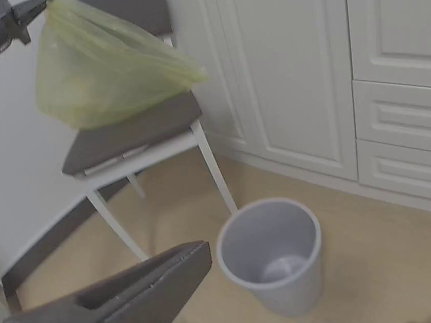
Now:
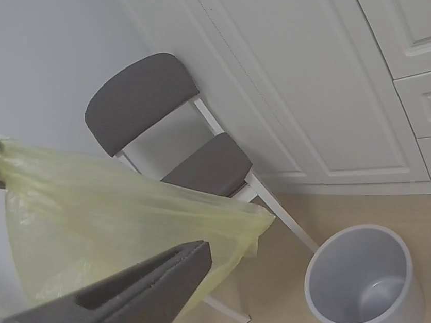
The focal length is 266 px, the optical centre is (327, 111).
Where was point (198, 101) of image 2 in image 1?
[168, 39]
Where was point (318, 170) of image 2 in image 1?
[259, 142]
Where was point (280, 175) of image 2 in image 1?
[222, 137]
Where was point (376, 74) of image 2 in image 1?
[340, 70]
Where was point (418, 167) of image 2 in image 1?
[350, 166]
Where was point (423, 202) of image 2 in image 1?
[345, 199]
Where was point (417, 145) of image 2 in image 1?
[355, 145]
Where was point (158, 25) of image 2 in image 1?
out of view
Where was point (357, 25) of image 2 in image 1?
[338, 21]
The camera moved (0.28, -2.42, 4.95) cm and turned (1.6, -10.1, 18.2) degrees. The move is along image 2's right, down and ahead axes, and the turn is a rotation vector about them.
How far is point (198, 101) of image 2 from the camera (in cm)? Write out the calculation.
Match in image 1: (168, 39)
Lens distortion: too large to triangulate
Depth ≈ 87.7 cm
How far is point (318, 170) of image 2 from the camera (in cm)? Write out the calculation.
Match in image 1: (259, 142)
Lens distortion: small
Without the rotation = (259, 142) rotated by (-1.6, 10.1, -18.2) degrees = (320, 161)
Shift in y = 161 − 170 = -9 px, too small to triangulate
Depth ≈ 93.8 cm
